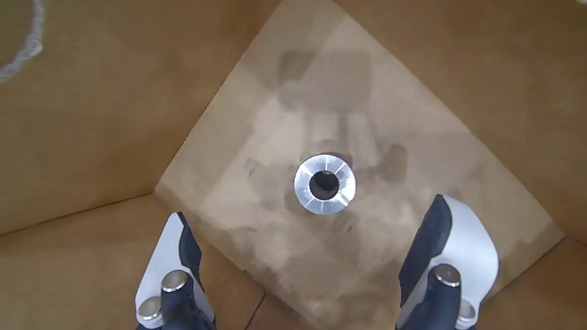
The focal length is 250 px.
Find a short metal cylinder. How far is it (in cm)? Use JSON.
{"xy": [325, 181], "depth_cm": 16.4}
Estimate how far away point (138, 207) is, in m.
0.21
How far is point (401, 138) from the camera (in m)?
0.20
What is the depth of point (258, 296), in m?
0.23
